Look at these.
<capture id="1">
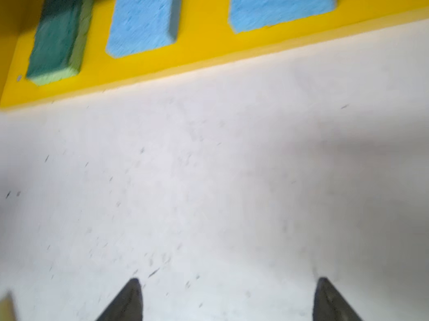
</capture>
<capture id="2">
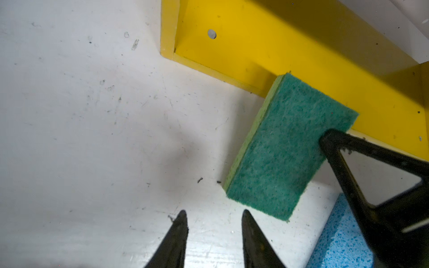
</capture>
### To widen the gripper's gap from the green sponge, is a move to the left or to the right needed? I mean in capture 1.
right

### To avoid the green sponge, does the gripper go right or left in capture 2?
left

